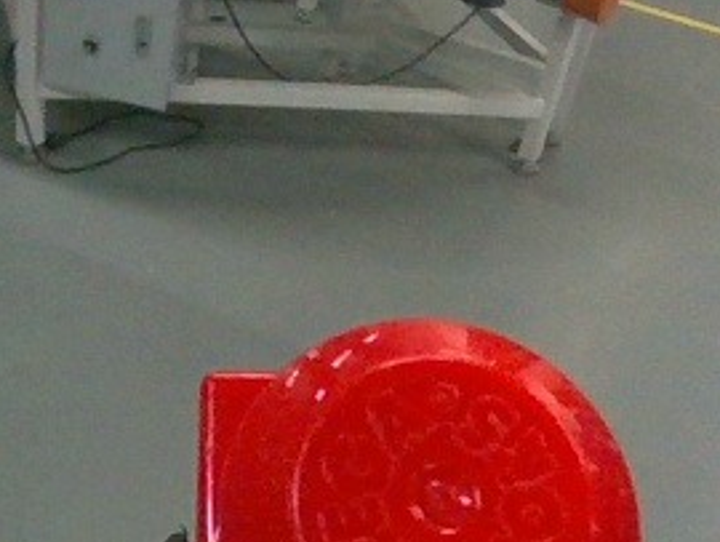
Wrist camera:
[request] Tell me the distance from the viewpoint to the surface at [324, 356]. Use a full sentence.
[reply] Relative to the camera, the surface at [324, 356] sits at a depth of 3.1 inches.
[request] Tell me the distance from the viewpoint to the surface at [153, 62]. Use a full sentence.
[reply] Relative to the camera, the surface at [153, 62] sits at a depth of 77.5 inches.
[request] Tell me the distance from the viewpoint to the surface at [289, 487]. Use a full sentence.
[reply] Relative to the camera, the surface at [289, 487] sits at a depth of 2.9 inches.
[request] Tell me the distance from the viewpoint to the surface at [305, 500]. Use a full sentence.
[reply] Relative to the camera, the surface at [305, 500] sits at a depth of 2.8 inches.
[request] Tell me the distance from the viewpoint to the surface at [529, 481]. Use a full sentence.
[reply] Relative to the camera, the surface at [529, 481] sits at a depth of 2.9 inches.
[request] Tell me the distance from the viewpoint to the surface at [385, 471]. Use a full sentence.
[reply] Relative to the camera, the surface at [385, 471] sits at a depth of 2.9 inches.
